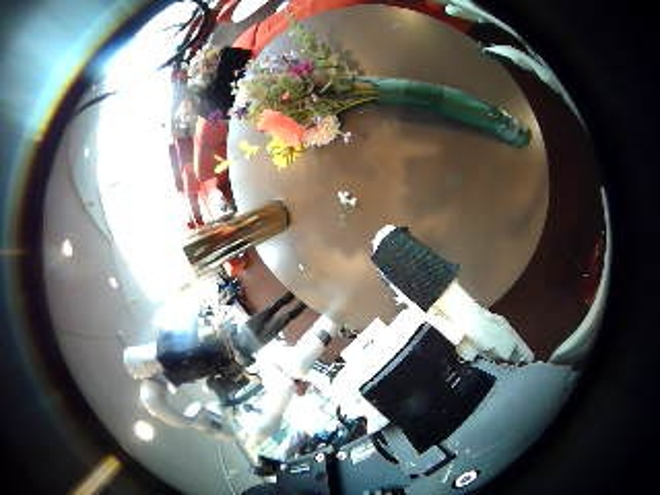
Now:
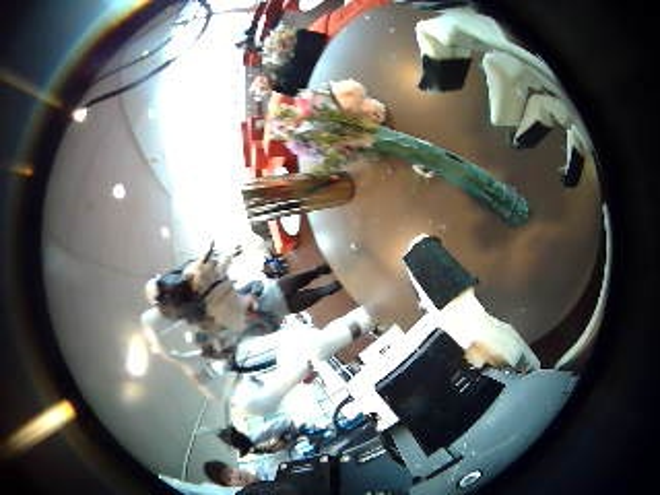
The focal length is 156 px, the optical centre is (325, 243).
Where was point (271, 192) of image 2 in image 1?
[211, 241]
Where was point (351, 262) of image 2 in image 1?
[303, 280]
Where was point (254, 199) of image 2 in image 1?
[197, 251]
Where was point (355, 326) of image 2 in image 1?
[325, 335]
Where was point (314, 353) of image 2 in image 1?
[297, 368]
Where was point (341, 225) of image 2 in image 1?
[285, 249]
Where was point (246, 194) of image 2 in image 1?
[188, 250]
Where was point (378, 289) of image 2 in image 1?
[335, 297]
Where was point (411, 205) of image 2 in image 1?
[342, 226]
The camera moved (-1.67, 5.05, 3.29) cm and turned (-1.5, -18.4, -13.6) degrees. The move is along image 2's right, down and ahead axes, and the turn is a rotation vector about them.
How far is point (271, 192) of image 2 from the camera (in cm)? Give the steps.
Match in image 1: (211, 241)
Lens distortion: too large to triangulate
Depth ≈ 30.9 cm
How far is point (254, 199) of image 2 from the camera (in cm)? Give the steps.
Match in image 1: (197, 251)
Lens distortion: too large to triangulate
Depth ≈ 29.8 cm
